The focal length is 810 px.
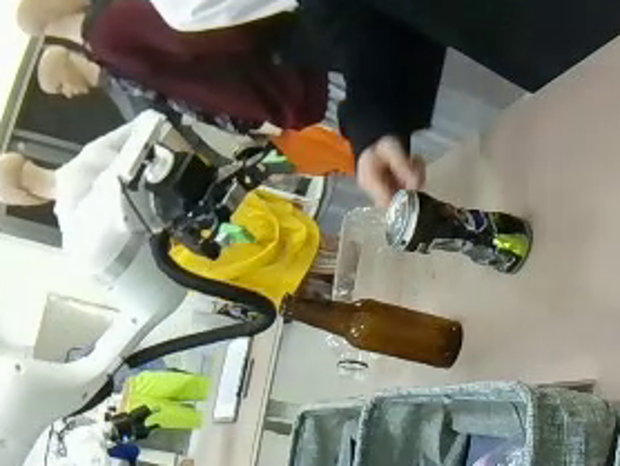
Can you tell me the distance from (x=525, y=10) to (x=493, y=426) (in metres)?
0.39

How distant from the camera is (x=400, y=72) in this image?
2.980 feet

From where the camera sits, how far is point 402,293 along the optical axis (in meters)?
1.05

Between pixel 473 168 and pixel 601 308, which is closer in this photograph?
pixel 601 308

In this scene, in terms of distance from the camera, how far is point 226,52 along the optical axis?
2129mm

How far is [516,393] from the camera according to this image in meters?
0.50

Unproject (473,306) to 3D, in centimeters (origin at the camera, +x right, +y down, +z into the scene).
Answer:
(17.0, 7.5, 83.0)

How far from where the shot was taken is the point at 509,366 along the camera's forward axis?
72.6cm

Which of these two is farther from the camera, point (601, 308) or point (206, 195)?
point (206, 195)

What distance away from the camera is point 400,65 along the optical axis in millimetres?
904

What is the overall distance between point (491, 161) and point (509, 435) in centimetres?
33.5

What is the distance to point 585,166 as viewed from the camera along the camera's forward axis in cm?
68.6

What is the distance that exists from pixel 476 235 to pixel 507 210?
97 millimetres

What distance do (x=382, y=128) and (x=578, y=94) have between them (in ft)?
0.84

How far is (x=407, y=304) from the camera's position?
1023mm

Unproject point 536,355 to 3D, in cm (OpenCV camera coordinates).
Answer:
(19.8, 10.5, 68.5)

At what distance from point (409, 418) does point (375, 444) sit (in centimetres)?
4.0

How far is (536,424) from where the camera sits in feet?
1.55

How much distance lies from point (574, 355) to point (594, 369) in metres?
0.03

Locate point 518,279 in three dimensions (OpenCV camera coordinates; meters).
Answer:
(0.198, 0.043, 0.754)
